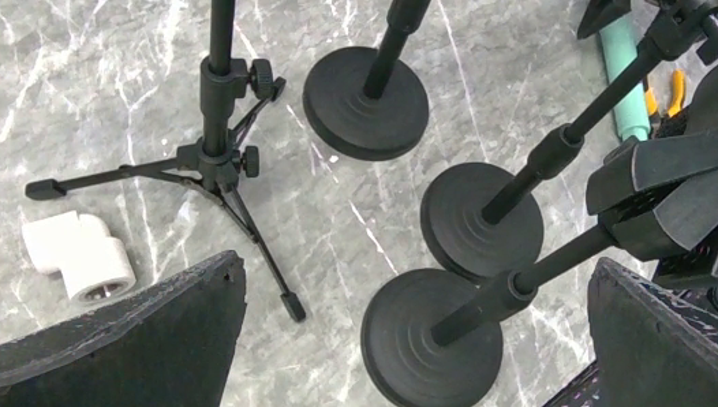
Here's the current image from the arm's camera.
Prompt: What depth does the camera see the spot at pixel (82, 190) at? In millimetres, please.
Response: 435

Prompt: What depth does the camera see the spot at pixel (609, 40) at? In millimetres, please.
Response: 607

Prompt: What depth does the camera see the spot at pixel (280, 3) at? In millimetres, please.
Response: 545

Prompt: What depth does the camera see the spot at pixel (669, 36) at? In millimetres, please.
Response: 280

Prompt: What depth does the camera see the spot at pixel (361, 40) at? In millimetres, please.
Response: 551

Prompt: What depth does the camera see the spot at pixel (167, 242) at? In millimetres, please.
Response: 433

